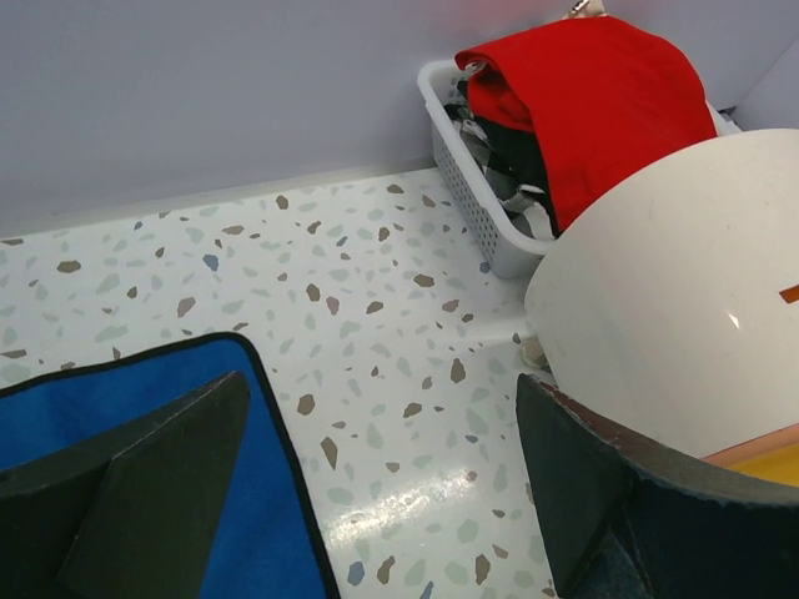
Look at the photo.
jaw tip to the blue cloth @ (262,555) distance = 10 inches
